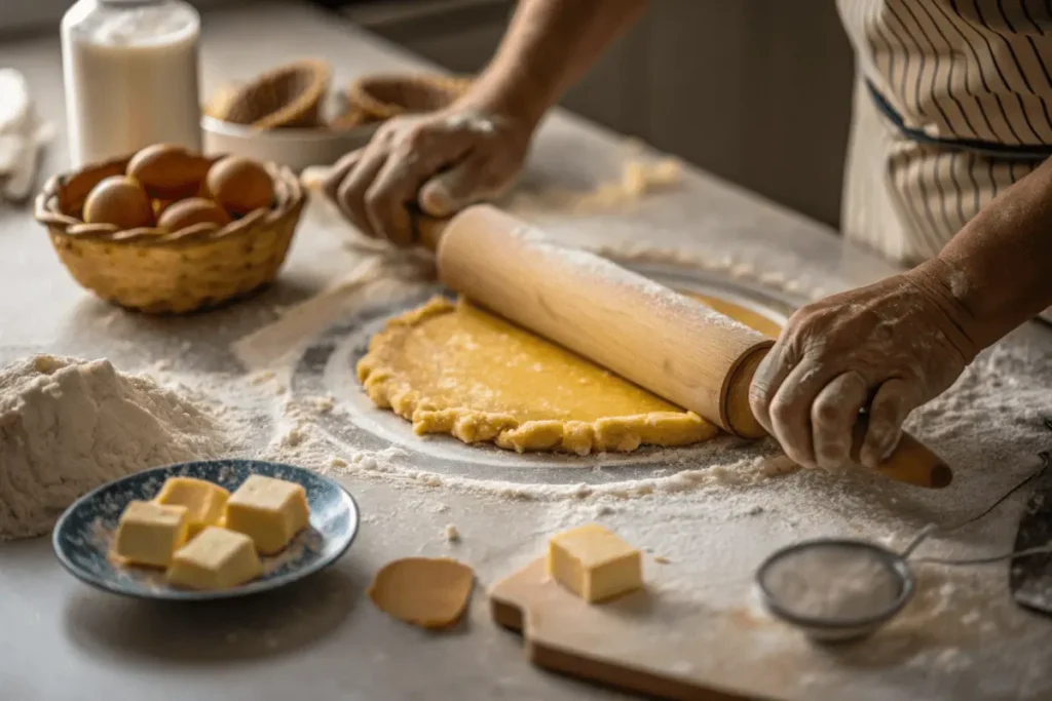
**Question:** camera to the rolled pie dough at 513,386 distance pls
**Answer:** 129.3 cm

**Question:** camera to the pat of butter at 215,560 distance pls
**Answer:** 106.1 cm

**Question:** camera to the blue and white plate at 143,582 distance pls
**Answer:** 107.5 cm

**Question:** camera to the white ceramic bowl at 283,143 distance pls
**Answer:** 162.7 cm

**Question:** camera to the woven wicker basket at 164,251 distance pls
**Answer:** 134.6 cm

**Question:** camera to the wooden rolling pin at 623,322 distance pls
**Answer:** 128.3 cm

